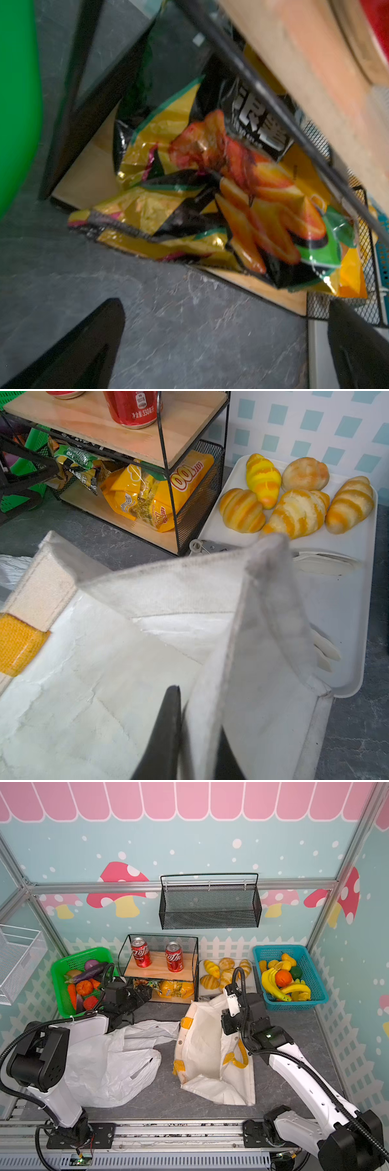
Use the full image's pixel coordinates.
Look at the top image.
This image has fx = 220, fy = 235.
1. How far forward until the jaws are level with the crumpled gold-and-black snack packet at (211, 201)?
Roughly 0.025 meters.
